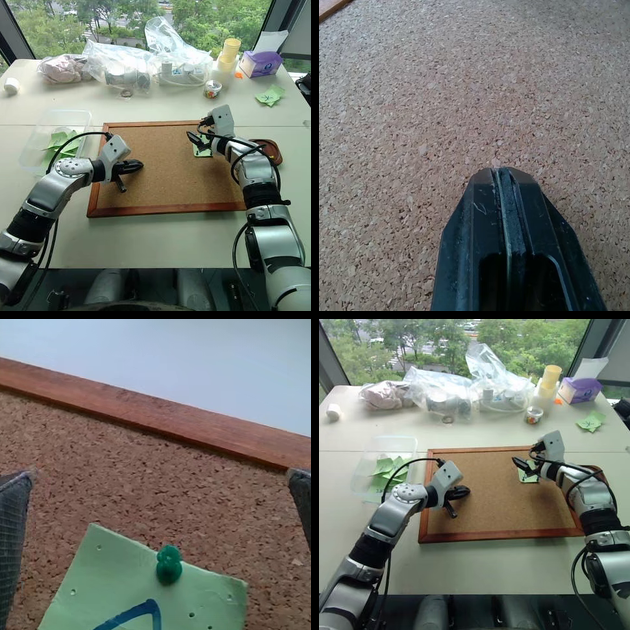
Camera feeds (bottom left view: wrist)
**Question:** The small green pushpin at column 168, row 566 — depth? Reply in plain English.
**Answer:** It's roughly 114mm from the lens.

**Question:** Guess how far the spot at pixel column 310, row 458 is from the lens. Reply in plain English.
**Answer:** About 150mm from the camera.

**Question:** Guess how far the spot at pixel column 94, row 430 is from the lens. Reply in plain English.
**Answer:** Somewhere near 152mm.

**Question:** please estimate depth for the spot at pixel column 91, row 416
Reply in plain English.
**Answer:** That's 156mm.

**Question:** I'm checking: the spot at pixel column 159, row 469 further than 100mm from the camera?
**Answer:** Yes.

